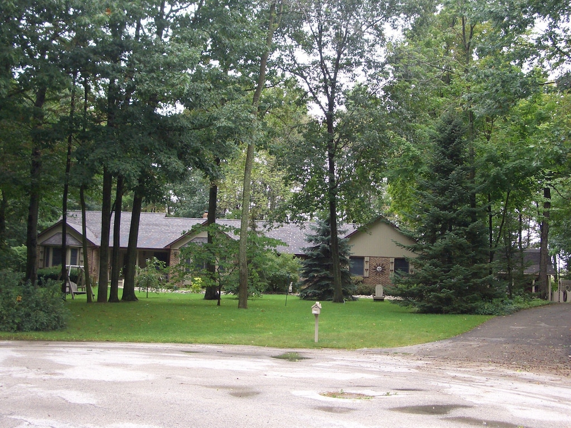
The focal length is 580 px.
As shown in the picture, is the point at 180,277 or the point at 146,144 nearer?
the point at 146,144

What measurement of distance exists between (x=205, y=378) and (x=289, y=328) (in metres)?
9.07

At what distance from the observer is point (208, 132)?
2120cm

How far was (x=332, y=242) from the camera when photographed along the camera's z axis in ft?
101

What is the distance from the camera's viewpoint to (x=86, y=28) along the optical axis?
17625mm

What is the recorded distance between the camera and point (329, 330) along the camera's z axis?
17.8 m

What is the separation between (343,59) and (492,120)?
8295mm

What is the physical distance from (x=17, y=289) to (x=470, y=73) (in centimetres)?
1569

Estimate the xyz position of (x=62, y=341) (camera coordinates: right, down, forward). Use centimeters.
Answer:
(-541, 310, 1413)

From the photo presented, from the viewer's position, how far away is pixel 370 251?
42.7 metres

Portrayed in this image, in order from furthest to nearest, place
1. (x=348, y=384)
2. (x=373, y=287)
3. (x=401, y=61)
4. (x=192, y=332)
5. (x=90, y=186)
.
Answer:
(x=373, y=287) > (x=401, y=61) > (x=90, y=186) > (x=192, y=332) > (x=348, y=384)

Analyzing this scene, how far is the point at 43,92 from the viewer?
2131 centimetres

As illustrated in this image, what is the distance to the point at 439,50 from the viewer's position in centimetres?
3184

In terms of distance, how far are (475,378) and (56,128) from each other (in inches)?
616

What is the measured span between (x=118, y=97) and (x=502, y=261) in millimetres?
22170

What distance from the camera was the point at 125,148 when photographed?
1880 cm

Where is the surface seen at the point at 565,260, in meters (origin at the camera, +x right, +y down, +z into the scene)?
(27.35, 4.55, 56.94)

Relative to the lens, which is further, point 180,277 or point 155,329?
point 180,277

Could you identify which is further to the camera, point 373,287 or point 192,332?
point 373,287

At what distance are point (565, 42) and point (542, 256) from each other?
17464mm

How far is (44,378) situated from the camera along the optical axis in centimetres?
866

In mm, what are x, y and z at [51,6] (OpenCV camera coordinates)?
(-6542, -5793, 16312)

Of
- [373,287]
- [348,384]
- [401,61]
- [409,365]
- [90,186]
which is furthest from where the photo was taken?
[373,287]
